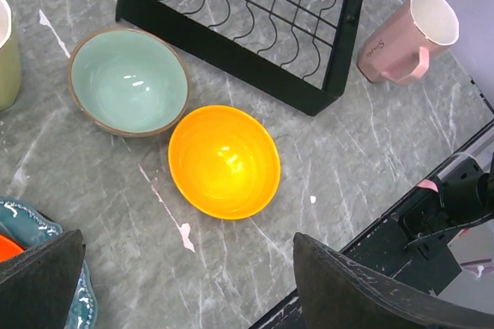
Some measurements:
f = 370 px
Decreasing the gripper's distance from the orange-yellow bowl at (223, 150) requires a lateral move to the right.
As seen in the photo, from the gripper the pale green bowl at (127, 71) is off to the left.
For the pale green bowl at (127, 71) to get to the teal plate at (5, 216), it must be dragged across the image to the left.
For the pale green bowl at (127, 71) versus the orange-yellow bowl at (223, 150) in the camera frame, the vertical direction is up.
